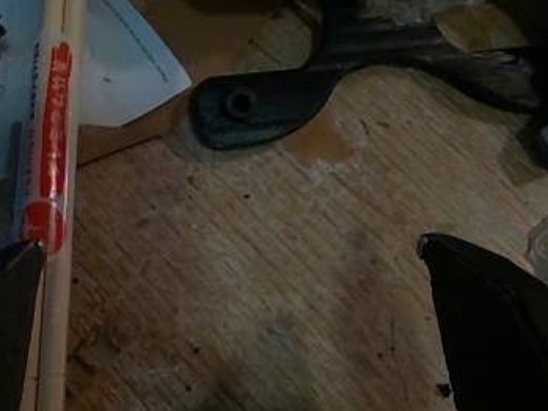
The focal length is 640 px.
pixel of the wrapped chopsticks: <55, 98>
